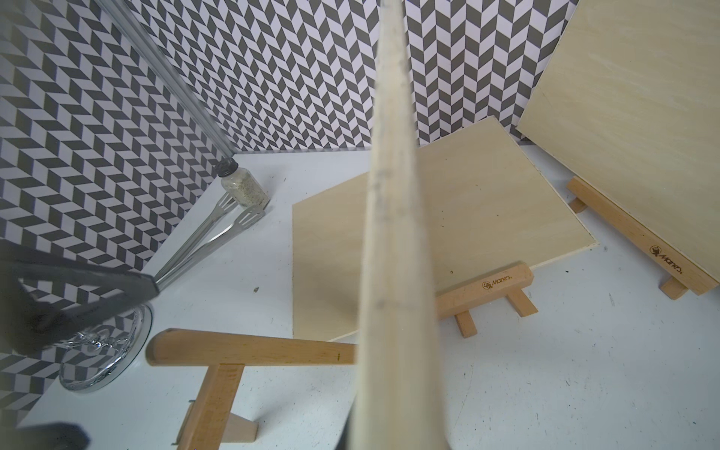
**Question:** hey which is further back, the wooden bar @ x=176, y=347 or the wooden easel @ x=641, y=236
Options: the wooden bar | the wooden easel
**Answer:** the wooden easel

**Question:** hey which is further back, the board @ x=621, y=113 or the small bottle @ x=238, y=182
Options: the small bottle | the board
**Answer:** the small bottle

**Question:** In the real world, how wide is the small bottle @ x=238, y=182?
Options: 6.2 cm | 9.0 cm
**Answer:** 6.2 cm

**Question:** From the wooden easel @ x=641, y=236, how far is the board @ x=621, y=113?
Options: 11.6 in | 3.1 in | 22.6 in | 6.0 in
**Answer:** 6.0 in

